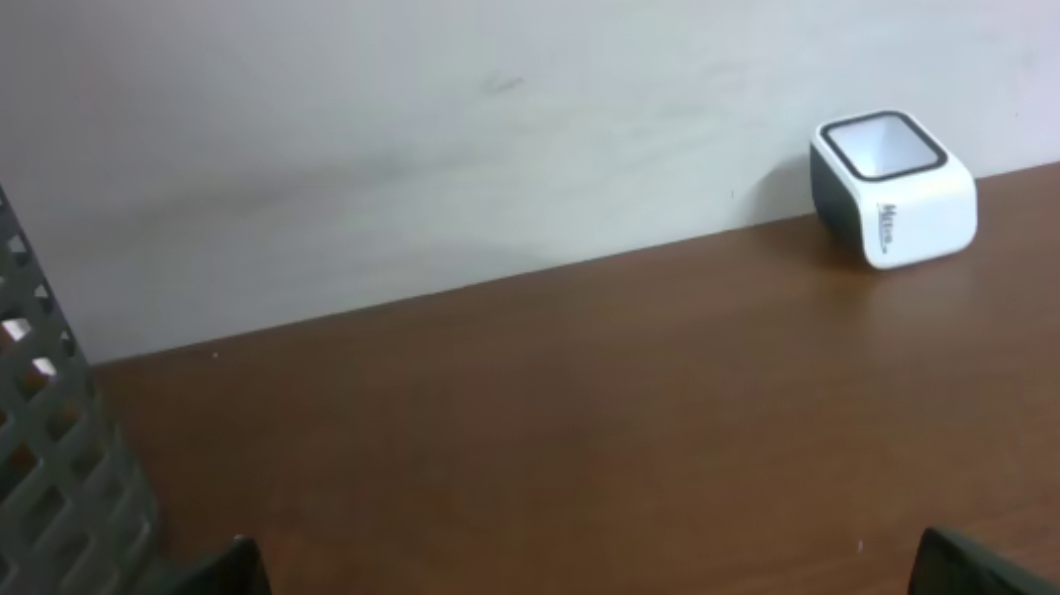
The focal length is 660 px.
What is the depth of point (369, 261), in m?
0.62
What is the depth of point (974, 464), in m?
0.32
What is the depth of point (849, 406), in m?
0.38
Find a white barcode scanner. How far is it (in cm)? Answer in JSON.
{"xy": [891, 186], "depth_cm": 48.3}
